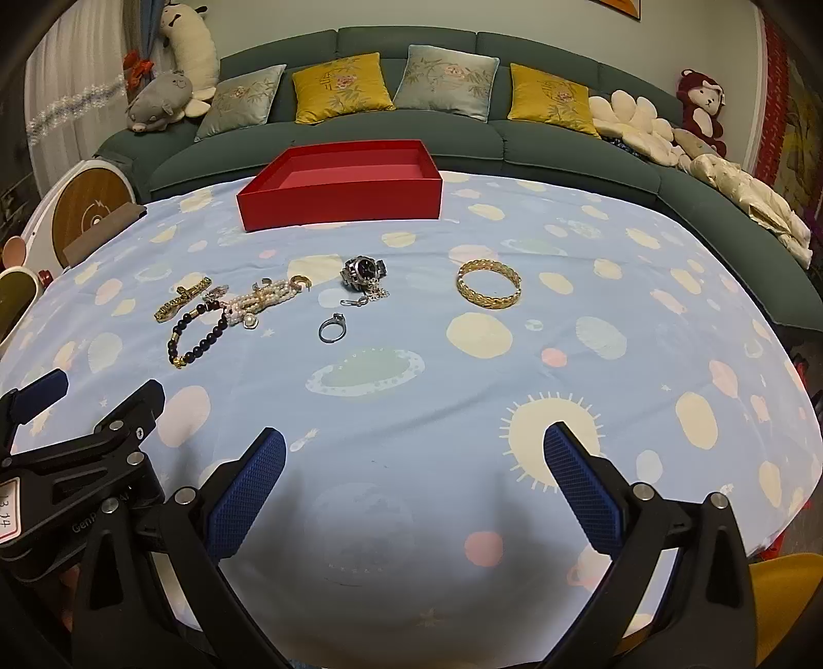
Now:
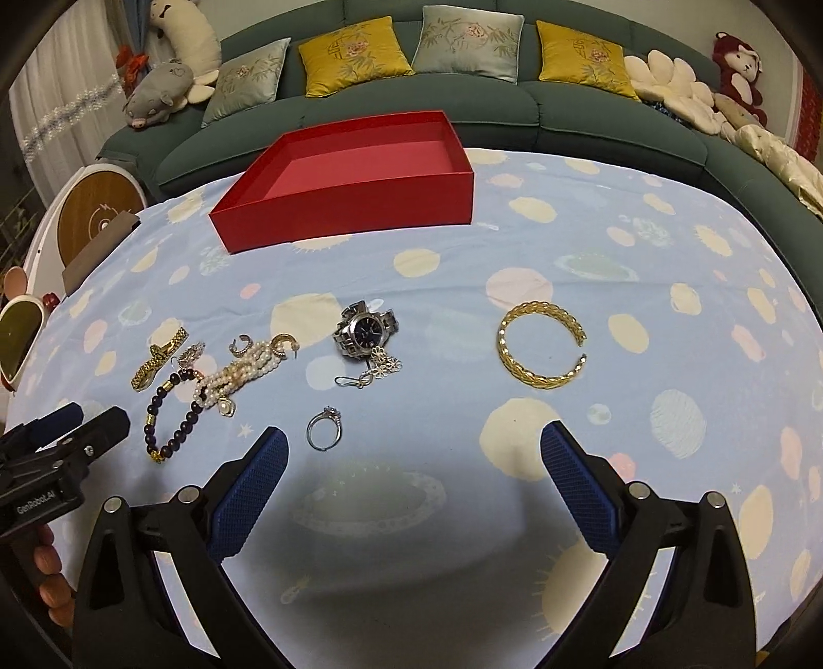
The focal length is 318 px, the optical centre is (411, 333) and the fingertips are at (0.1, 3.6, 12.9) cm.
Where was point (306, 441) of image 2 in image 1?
[318, 338]
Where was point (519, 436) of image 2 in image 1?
[475, 334]
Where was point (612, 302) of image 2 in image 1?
[544, 266]
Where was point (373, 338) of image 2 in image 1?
[370, 274]
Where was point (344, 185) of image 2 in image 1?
[345, 182]
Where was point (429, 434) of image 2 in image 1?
[410, 330]
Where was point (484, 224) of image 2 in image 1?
[449, 219]
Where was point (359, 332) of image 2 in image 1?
[361, 268]
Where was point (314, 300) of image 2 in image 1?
[322, 258]
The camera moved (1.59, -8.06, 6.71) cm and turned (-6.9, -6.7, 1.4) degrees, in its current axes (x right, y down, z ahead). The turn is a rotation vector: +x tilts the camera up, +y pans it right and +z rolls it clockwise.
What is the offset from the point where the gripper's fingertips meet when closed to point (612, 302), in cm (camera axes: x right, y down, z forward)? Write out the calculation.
Match in image 1: (544, 266)
Lens distortion: large, but it mostly cancels out here
Without the rotation = (544, 266) rotated by (6.9, 6.7, -1.4) degrees = (594, 215)
Disparity in y = 215 - 302 = -87 px
Pixels from centre = 215 - 333 = -118 px
Depth = (focal length * move down - pixels from centre * move ahead) / disparity = (318 * (-8.06) - (-118) * 6.71) / (-87) = (-2563.08 - (-791.78)) / (-87) = -1771.3 / (-87) = 20.4 cm
Right of the camera: about 15.2 cm
Down from the camera: about -2.4 cm
Offset = (right, down, depth) - fingertips = (15.2, -2.4, 20.4) - (0.1, 3.6, 12.9) = (15.1, -6.0, 7.5) cm
Between the fingers? no
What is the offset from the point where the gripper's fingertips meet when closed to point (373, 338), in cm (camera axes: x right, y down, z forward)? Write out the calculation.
Match in image 1: (370, 274)
Lens distortion: small
Without the rotation = (370, 274) rotated by (6.9, 6.7, -1.4) degrees = (405, 235)
Disparity in y = 235 - 338 = -103 px
Pixels from centre = 235 - 333 = -98 px
Depth = (focal length * move down - pixels from centre * move ahead) / disparity = (318 * (-8.06) - (-98) * 6.71) / (-103) = (-2563.08 - (-657.58)) / (-103) = -1905.5 / (-103) = 18.5 cm
Right of the camera = (x - centre x) * depth / focal length = (373 - 411) * 18.5 / 318 = -2.2 cm
Down from the camera = (y - centre y) * depth / focal length = (338 - 333) * 18.5 / 318 = 0.3 cm
Offset = (right, down, depth) - fingertips = (-2.2, 0.3, 18.5) - (0.1, 3.6, 12.9) = (-2.3, -3.3, 5.6) cm
Between the fingers? no
